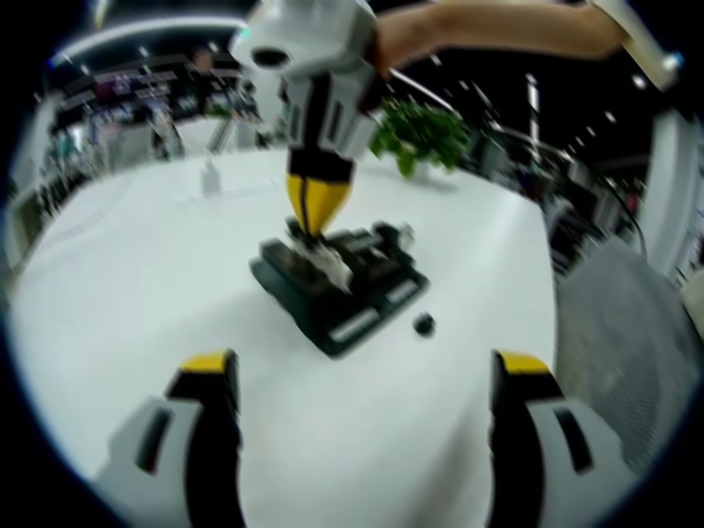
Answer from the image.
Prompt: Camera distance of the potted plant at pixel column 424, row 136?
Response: Around 65.7 centimetres.

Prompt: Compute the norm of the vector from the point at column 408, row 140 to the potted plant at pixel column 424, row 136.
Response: Around 5.2 centimetres.

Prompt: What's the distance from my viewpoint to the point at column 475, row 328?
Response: Around 21.5 centimetres.

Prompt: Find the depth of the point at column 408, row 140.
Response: Around 67.6 centimetres.

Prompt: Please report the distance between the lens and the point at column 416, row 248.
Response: Around 34.7 centimetres.

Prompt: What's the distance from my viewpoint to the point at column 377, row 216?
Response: Around 42.8 centimetres.

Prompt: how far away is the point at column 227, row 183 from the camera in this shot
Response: Around 47.1 centimetres.

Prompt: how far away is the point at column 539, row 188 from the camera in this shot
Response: Around 368.4 centimetres.

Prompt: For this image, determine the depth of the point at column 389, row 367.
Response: Around 16.5 centimetres.

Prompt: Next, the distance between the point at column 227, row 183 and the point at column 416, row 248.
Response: Around 45.2 centimetres.

